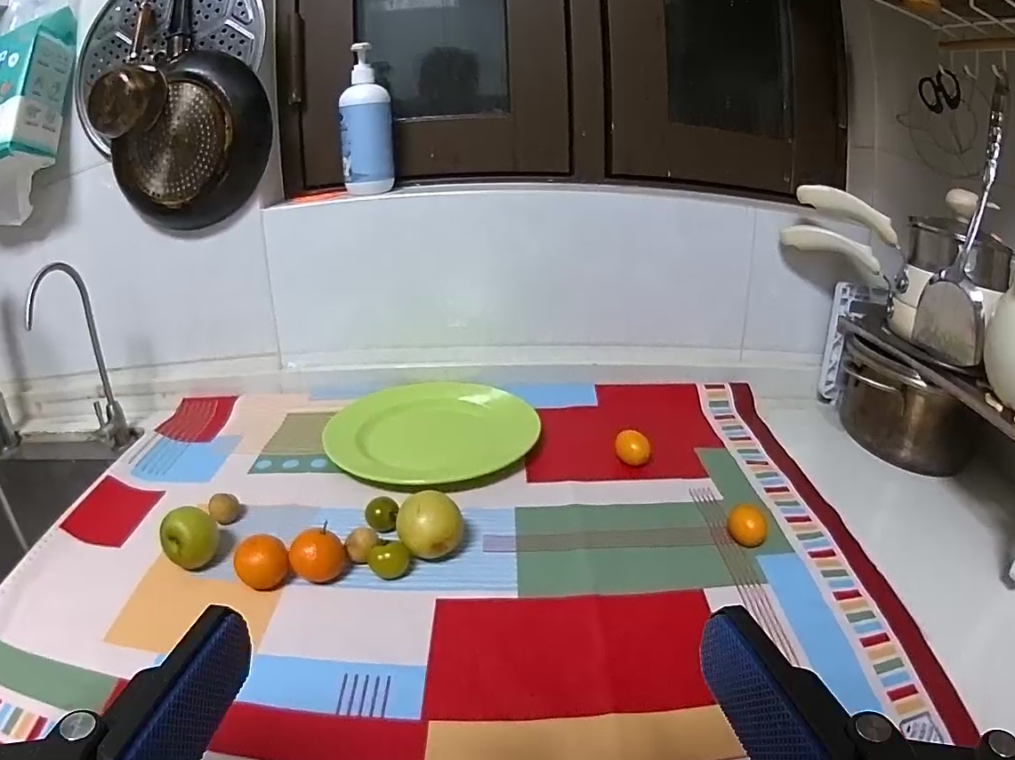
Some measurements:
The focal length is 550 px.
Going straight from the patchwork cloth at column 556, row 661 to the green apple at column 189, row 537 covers 28 cm.
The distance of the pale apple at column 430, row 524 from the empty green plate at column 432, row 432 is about 20 cm.
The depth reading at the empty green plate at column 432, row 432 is 57 cm.
